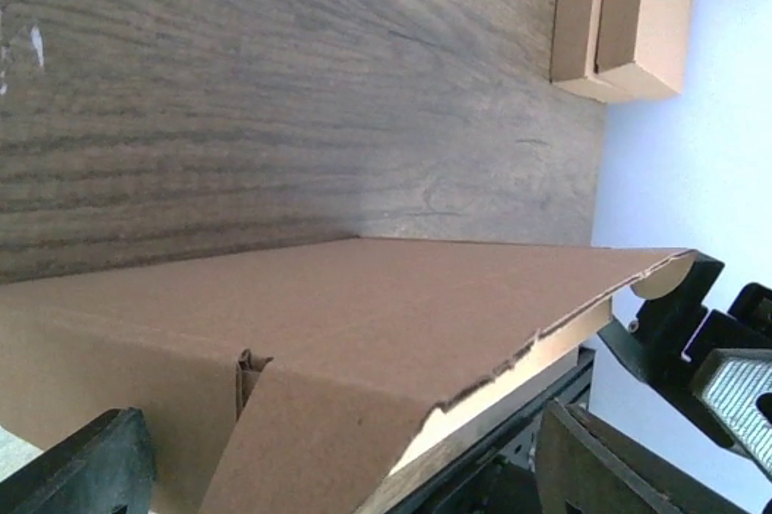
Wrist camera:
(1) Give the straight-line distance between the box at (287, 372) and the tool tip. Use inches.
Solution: About 0.7 inches
